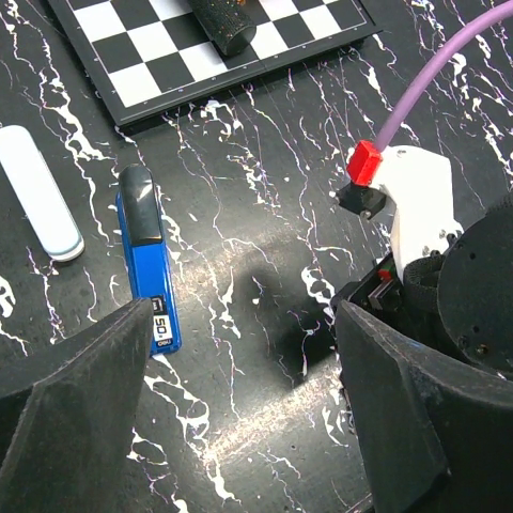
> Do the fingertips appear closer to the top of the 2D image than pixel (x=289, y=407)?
yes
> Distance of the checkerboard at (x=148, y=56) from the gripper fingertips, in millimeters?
330
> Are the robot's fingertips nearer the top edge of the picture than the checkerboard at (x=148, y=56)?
no
